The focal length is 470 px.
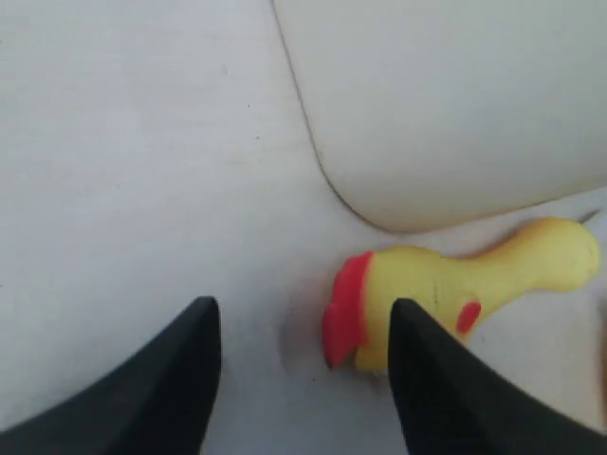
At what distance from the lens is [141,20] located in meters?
0.189

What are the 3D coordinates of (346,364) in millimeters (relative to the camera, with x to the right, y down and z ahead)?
(18, 64, 188)

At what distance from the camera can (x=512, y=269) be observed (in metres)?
0.219

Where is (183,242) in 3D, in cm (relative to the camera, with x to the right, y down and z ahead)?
(-4.3, 1.3, 16.9)

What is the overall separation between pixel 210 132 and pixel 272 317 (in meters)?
0.078

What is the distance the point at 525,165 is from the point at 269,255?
97mm

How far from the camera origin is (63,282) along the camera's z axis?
0.476 ft

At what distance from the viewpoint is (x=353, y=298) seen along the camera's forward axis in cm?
17.2

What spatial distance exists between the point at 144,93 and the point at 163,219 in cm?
5.1

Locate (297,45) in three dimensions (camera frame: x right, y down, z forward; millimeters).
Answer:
(-2, -72, 209)

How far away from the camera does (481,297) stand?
0.648 ft

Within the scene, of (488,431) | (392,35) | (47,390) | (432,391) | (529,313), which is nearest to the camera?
(488,431)

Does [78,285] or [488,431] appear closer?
[488,431]

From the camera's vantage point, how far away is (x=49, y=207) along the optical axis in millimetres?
150

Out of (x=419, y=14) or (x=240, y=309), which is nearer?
(x=419, y=14)

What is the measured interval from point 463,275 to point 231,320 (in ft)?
0.314

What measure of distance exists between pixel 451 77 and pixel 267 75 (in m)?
0.096

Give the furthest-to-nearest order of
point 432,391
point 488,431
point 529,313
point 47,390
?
1. point 529,313
2. point 47,390
3. point 432,391
4. point 488,431

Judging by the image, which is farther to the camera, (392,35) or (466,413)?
(392,35)

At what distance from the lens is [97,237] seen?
0.154 meters

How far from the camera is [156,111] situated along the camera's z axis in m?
0.180

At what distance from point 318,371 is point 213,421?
44 mm

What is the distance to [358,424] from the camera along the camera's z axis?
183 millimetres
